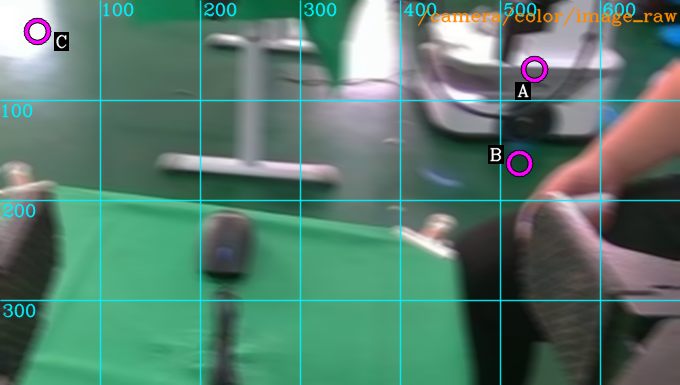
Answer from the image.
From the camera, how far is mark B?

7.8 ft.

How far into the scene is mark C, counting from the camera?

9.4 ft.

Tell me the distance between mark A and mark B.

1.0 ft.

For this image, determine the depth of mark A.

7.5 ft.

